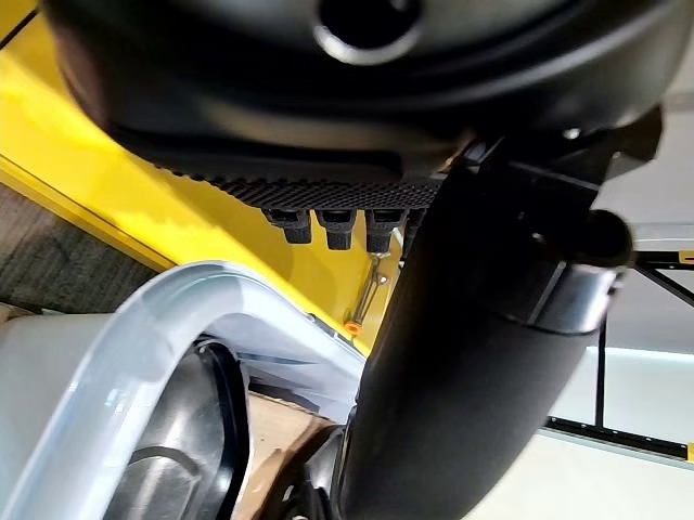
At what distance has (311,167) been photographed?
0.197 ft

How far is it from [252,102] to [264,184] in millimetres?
32

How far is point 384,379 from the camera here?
0.07 metres

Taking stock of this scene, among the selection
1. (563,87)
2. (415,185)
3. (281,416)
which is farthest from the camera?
(281,416)

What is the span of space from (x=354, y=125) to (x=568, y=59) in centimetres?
2.9

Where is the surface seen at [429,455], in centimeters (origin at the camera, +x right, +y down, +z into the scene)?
(1.6, 4.2, 7.7)

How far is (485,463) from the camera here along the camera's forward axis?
0.246ft

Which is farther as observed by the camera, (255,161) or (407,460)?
(407,460)

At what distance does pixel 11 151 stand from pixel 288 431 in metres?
0.37

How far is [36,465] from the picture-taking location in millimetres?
117

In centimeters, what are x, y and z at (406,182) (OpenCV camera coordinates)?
(0.9, -2.0, 6.9)

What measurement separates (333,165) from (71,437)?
14.6 centimetres

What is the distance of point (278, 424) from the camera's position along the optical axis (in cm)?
31.4

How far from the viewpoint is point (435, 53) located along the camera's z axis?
0.04 meters

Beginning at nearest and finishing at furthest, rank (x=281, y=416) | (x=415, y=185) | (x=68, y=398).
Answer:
1. (x=415, y=185)
2. (x=68, y=398)
3. (x=281, y=416)

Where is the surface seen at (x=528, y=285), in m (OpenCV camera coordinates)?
(0.027, 0.002, 0.054)

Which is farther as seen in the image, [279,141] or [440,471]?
[440,471]

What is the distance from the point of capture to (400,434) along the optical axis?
0.253 feet

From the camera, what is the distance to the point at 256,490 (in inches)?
11.82

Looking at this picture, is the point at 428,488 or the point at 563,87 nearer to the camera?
the point at 563,87

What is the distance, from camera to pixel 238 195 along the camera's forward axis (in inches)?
3.53

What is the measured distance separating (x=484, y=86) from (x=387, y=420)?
7.0cm
